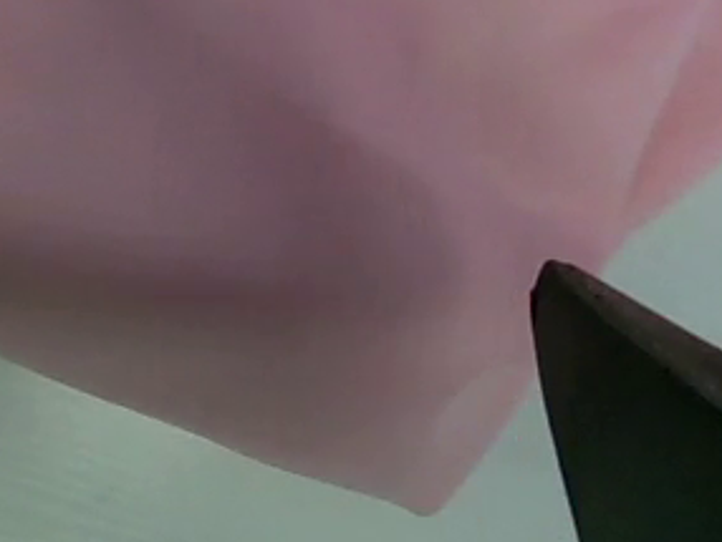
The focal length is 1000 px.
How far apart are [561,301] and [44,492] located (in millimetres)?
121

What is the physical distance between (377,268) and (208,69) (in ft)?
0.167

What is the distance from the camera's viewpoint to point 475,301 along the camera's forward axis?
0.200 m

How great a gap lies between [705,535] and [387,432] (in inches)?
4.73

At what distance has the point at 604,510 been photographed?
125 millimetres

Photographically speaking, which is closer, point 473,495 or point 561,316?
point 561,316

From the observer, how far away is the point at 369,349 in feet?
0.644

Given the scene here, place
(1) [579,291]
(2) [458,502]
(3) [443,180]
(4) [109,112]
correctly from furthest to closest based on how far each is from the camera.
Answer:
(2) [458,502]
(3) [443,180]
(4) [109,112]
(1) [579,291]

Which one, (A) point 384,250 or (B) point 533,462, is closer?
(A) point 384,250

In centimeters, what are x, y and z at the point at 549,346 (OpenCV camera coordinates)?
(2.7, 1.0, 14.7)

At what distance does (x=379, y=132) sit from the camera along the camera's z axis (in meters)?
0.172

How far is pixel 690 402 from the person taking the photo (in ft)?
0.322

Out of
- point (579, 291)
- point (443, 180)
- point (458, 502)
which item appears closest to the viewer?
point (579, 291)

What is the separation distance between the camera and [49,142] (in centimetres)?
15.4

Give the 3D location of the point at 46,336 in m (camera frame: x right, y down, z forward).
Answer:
(-0.055, 0.012, 0.174)

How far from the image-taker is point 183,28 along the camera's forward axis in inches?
5.99

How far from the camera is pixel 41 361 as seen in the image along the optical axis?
0.592 ft

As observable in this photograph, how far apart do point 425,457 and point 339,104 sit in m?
0.090

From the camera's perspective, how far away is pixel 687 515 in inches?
3.96

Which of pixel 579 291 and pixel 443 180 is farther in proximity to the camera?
pixel 443 180

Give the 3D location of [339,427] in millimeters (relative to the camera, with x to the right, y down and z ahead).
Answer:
(-5, 31, 208)

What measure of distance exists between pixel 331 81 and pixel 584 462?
7.2cm
